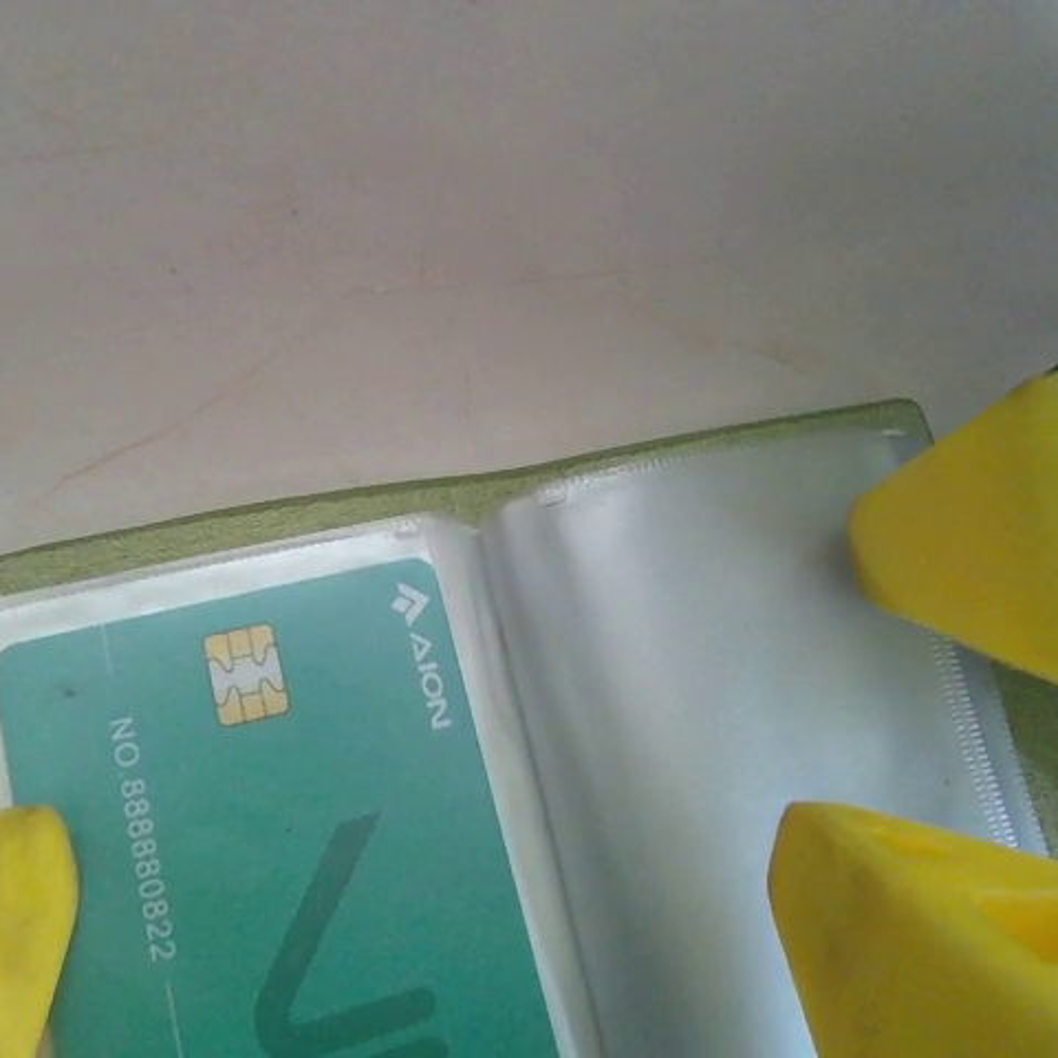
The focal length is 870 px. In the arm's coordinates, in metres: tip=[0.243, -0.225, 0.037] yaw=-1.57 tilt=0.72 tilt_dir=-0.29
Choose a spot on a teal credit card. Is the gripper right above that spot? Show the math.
Teal credit card: pixel (296, 838)
Spot straight below the gripper: (385, 832)
Offset right in the image ≈ -0.011 m
Offset up in the image ≈ -0.001 m
Image right, in the arm's axes = (cos(yaw), sin(yaw)) = (cos(-1.57), sin(-1.57)) = (0.001, -1.000)
Image up, in the arm's axes = (-sin(yaw), cos(yaw)) = (1.000, 0.001)
Move = offset right × image right + offset up × image up = -0.011 × (0.001, -1.000) + (-0.001) × (1.000, 0.001) = (-0.001, 0.011) m
Target = tip + move = (0.243, -0.225) + (-0.001, 0.011) = (0.242, -0.214) m
Length of the move = √((-0.001)² + 0.011²) = 0.011 m
Lined up (within 0.02 m)? 0.011 < 0.02, so yes
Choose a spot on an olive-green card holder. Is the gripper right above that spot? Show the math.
Olive-green card holder: pixel (252, 525)
Spot straight below the gripper: (385, 832)
Offset right in the image ≈ -0.018 m
Offset up in the image ≈ 0.040 m
Image right, in the arm's axes = (cos(yaw), sin(yaw)) = (cos(-1.57), sin(-1.57)) = (0.001, -1.000)
Image up, in the arm's axes = (-sin(yaw), cos(yaw)) = (1.000, 0.001)
Move = offset right × image right + offset up × image up = -0.018 × (0.001, -1.000) + 0.040 × (1.000, 0.001) = (0.040, 0.018) m
Target = tip + move = (0.243, -0.225) + (0.040, 0.018) = (0.283, -0.207) m
Length of the move = √(0.040² + 0.018²) = 0.044 m
Lined up (within 0.02 m)? 0.044 ≥ 0.02, so no
